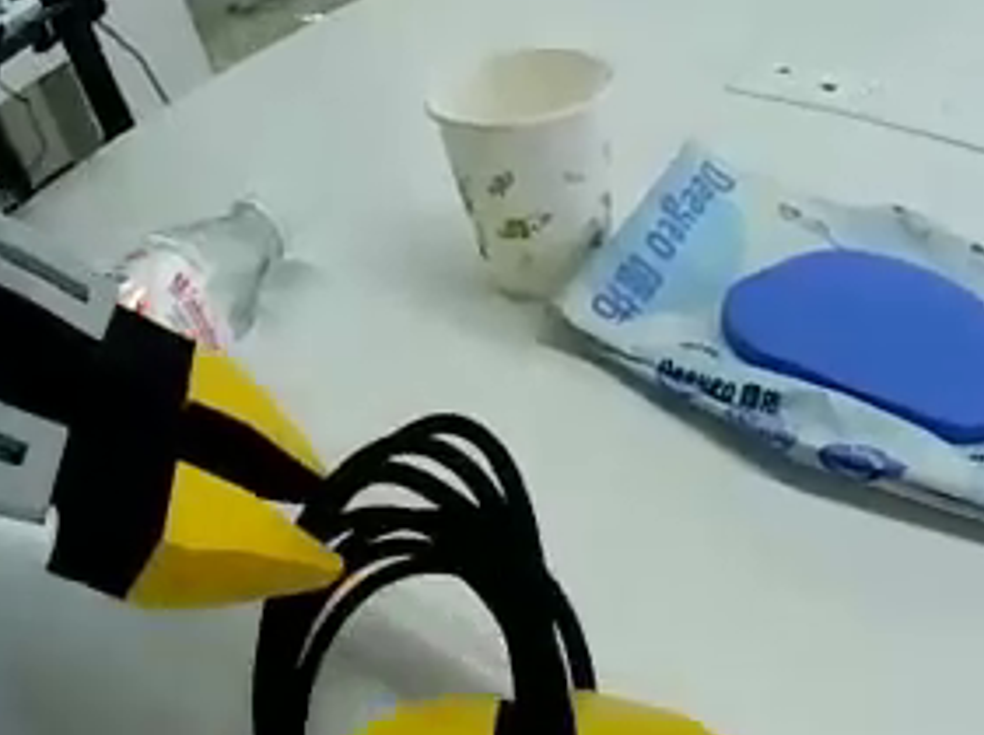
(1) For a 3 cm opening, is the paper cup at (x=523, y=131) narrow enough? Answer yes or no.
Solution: no
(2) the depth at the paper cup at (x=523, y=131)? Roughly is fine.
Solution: roughly 23 cm
